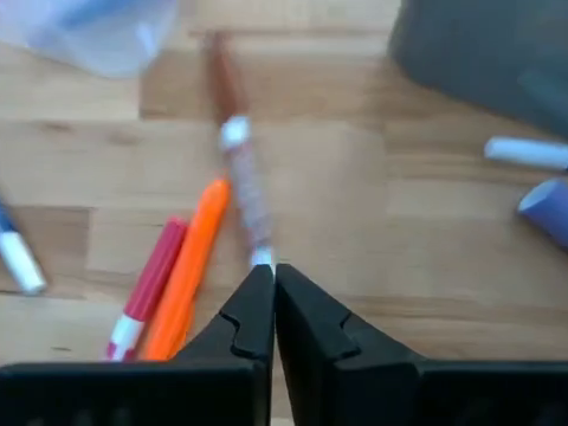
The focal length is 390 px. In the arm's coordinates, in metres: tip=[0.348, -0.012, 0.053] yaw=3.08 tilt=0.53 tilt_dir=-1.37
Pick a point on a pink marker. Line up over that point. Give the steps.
Pink marker: pixel (155, 273)
Spot straight below the gripper: (284, 276)
Error right in the picture ~ -0.055 m
Error up in the picture ~ 0.002 m
Picture right, in the arm's axes = (cos(yaw), sin(yaw)) = (cos(3.08), sin(3.08)) = (-0.998, 0.062)
Picture up, in the arm's axes = (-sin(yaw), cos(yaw)) = (-0.062, -0.998)
Move = error right * picture right + error up * picture up = -0.055 * (-0.998, 0.062) + 0.002 * (-0.062, -0.998) = (0.055, -0.005) m
New position = tip + move = (0.348, -0.012) + (0.055, -0.005) = (0.403, -0.017) m
Length of the move = sqrt(0.055**2 + (-0.005)**2) = 0.055 m
Lined up before moving (within 0.02 m)? 0.055 >= 0.02, so no
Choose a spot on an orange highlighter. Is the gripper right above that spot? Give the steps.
Orange highlighter: pixel (174, 317)
Spot straight below the gripper: (284, 276)
Error right in the picture ~ -0.046 m
Error up in the picture ~ -0.017 m
Picture right, in the arm's axes = (cos(yaw), sin(yaw)) = (cos(3.08), sin(3.08)) = (-0.998, 0.062)
Picture up, in the arm's axes = (-sin(yaw), cos(yaw)) = (-0.062, -0.998)
Move = error right * picture right + error up * picture up = -0.046 * (-0.998, 0.062) + (-0.017) * (-0.062, -0.998) = (0.047, 0.014) m
New position = tip + move = (0.348, -0.012) + (0.047, 0.014) = (0.395, 0.002) m
Length of the move = sqrt(0.047**2 + 0.014**2) = 0.049 m
Lined up (within 0.02 m)? 0.049 >= 0.02, so no
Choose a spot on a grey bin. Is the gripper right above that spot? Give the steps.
Grey bin: pixel (510, 53)
Spot straight below the gripper: (284, 276)
Error right in the picture ~ 0.103 m
Error up in the picture ~ 0.100 m
Picture right, in the arm's axes = (cos(yaw), sin(yaw)) = (cos(3.08), sin(3.08)) = (-0.998, 0.062)
Picture up, in the arm's axes = (-sin(yaw), cos(yaw)) = (-0.062, -0.998)
Move = error right * picture right + error up * picture up = 0.103 * (-0.998, 0.062) + 0.100 * (-0.062, -0.998) = (-0.109, -0.093) m
New position = tip + move = (0.348, -0.012) + (-0.109, -0.093) = (0.239, -0.105) m
Length of the move = sqrt((-0.109)**2 + (-0.093)**2) = 0.143 m
Lined up (within 0.02 m)? 0.143 >= 0.02, so no
